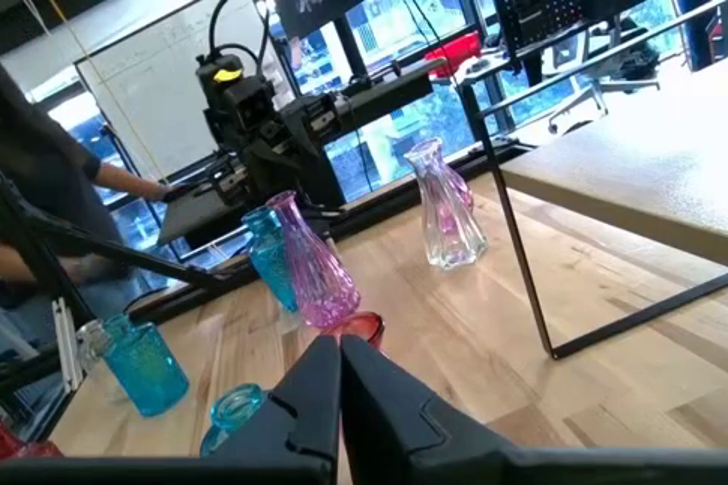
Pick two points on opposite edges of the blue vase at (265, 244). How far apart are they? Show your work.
Physical size ≈ 10.7 cm
Edge pixels: (258, 209), (277, 298)
Apparent size = sqrt((277 - 258)^2 + (298 - 209)^2) = 91 px
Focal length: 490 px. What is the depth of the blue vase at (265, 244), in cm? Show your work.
Distance from the camera = focal length * physical size / apparent size = 490 * 10.7 / 91 = 57.6 cm
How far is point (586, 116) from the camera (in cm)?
338.9
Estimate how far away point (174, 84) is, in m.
3.130
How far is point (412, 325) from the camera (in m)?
0.463
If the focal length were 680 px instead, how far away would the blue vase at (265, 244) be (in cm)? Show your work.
Distance from the camera = focal length * physical size / apparent size = 680 * 10.7 / 91 = 80.0 cm
